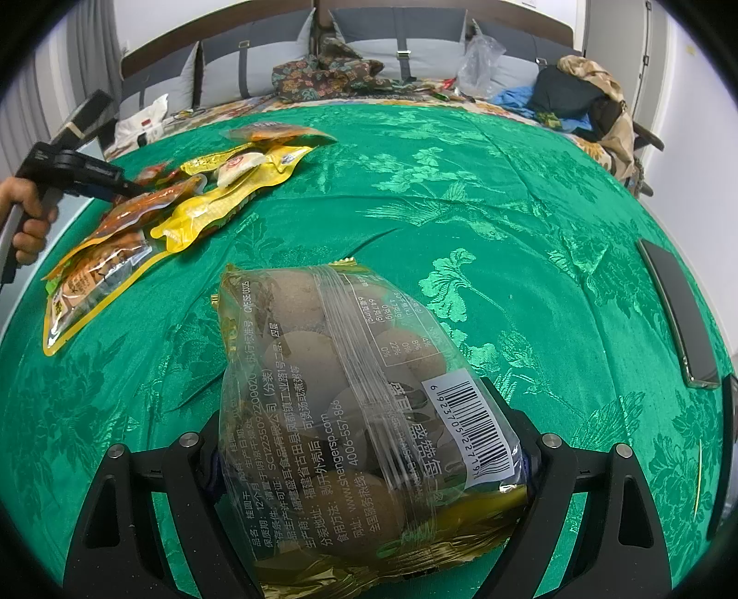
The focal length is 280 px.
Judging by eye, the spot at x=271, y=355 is 8.2 cm from the camera.
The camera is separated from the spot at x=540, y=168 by 26.5 cm.
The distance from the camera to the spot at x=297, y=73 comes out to 78.2 cm.
